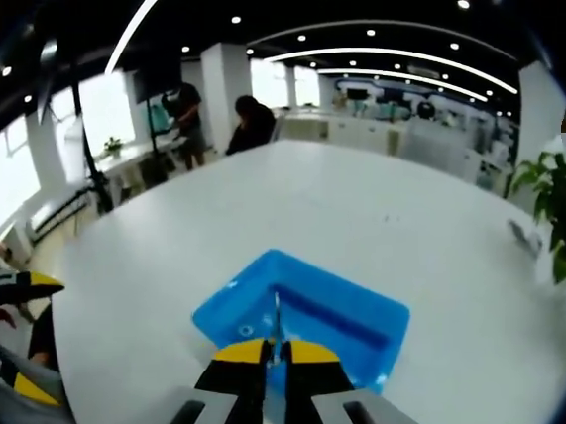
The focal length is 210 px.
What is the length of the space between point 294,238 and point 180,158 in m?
2.155

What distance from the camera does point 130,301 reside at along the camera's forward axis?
228 millimetres

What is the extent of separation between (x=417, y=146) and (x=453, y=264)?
1218 mm

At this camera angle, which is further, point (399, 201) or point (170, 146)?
point (170, 146)

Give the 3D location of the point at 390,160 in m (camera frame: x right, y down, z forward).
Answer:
(0.437, -0.219, 0.768)

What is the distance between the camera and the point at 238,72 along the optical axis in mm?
3160

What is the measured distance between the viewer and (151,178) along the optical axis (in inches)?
84.24

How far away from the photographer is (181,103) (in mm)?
1895

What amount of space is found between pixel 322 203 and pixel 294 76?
5.921 meters

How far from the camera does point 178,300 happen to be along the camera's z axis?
237 millimetres

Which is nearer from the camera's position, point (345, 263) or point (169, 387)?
point (169, 387)

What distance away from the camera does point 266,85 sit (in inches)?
178.36

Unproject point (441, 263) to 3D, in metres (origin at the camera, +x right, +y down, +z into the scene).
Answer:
(0.266, 0.075, 0.270)

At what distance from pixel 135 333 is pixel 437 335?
37.7 cm

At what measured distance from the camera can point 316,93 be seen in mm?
5482

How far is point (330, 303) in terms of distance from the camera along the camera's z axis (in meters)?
0.209

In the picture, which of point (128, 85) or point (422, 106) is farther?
point (422, 106)
